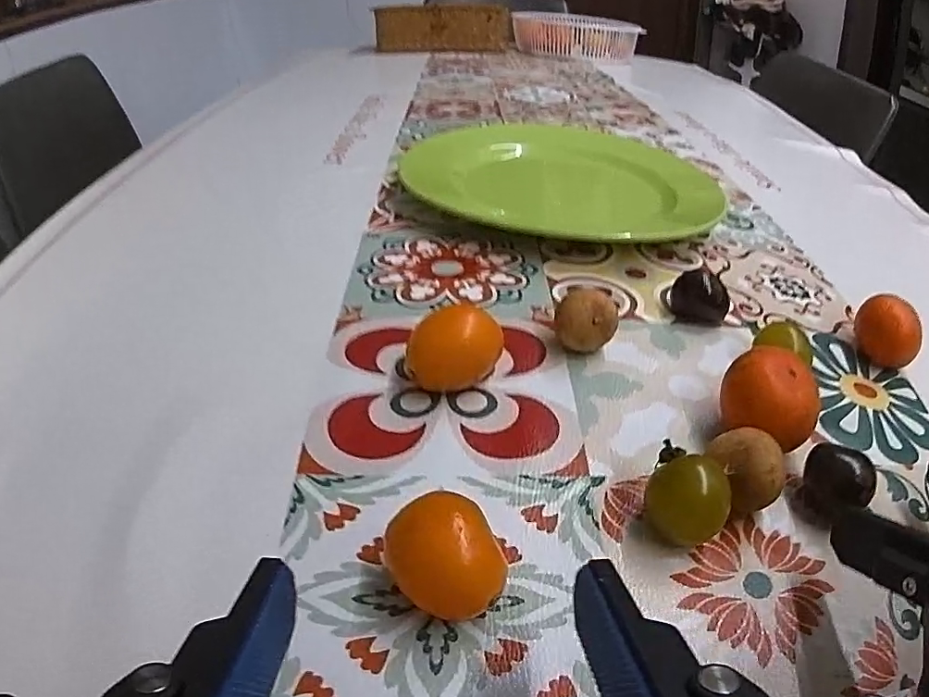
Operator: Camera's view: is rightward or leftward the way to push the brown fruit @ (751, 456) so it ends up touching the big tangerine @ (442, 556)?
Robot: Leftward.
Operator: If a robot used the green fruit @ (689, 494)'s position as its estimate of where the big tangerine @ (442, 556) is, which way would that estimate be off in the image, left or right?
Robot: Right.
